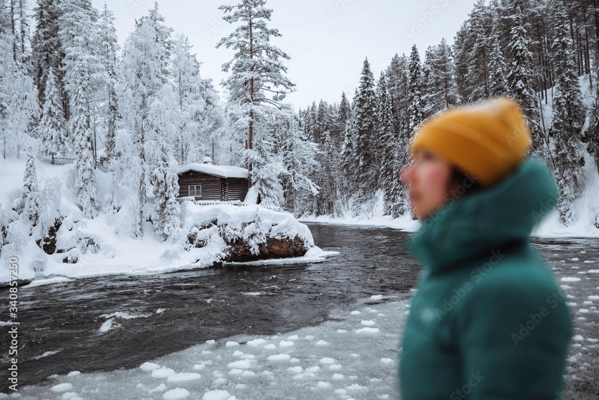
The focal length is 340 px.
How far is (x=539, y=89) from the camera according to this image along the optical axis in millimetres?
38562

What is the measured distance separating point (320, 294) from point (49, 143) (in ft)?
89.2

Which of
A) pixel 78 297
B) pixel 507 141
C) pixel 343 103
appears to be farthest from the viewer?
pixel 343 103

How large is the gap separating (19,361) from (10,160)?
25.3 m

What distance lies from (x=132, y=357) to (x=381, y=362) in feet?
15.1

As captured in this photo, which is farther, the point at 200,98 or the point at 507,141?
the point at 200,98

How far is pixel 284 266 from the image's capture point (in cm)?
1697

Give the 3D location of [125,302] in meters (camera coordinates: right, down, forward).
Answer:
(-5.60, 3.29, 10.91)

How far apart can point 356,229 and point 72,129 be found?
27361mm

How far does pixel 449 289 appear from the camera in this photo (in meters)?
1.23

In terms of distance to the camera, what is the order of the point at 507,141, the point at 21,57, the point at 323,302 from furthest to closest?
the point at 21,57
the point at 323,302
the point at 507,141

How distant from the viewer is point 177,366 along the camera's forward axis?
5.84 metres

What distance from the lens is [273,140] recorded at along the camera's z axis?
93.1ft

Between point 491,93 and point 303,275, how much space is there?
2820 centimetres

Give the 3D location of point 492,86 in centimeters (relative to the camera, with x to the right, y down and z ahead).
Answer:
(1776, -1041, 3120)

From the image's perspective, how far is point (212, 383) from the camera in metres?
5.13

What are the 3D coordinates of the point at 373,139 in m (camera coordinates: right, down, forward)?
(10.94, -8.95, 50.19)

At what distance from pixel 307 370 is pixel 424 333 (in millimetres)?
4731

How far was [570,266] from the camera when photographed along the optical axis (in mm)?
13172

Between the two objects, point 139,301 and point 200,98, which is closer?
point 139,301

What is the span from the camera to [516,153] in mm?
1180

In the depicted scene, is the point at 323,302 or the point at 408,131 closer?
the point at 323,302

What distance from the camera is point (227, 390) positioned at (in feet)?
16.0
